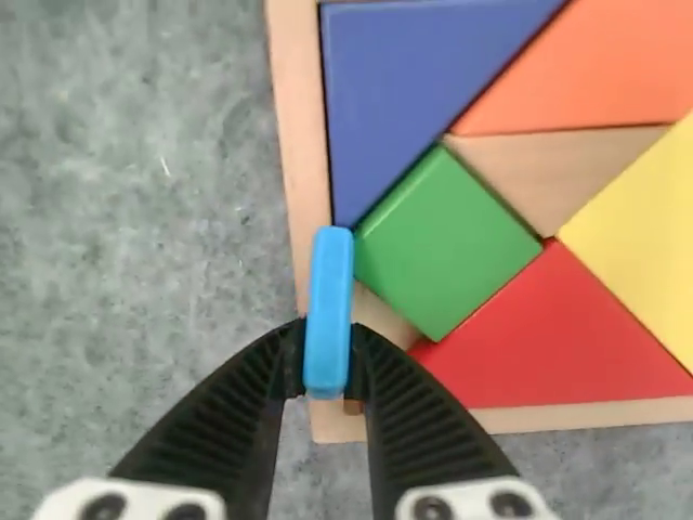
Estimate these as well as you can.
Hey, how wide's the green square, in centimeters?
3.7cm or so.
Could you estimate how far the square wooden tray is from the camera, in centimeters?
10.9cm.
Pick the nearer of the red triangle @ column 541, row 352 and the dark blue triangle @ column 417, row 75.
Going with the dark blue triangle.
